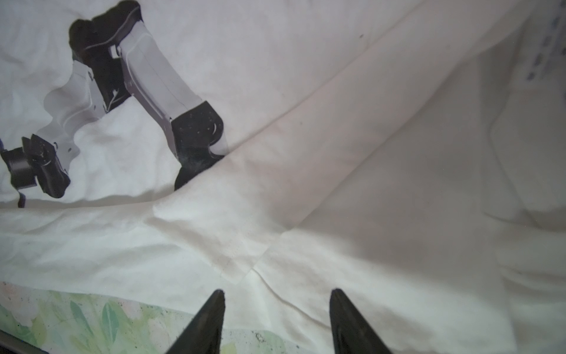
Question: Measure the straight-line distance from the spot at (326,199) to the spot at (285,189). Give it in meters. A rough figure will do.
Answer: 0.03 meters

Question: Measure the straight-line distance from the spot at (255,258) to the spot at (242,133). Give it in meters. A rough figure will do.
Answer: 0.08 meters

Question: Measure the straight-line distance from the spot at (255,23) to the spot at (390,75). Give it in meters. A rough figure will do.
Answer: 0.08 meters

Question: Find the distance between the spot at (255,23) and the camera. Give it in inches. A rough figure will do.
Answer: 4 inches

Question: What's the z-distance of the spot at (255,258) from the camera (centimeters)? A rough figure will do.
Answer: 14 centimeters

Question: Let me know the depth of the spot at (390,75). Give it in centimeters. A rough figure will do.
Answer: 10 centimeters

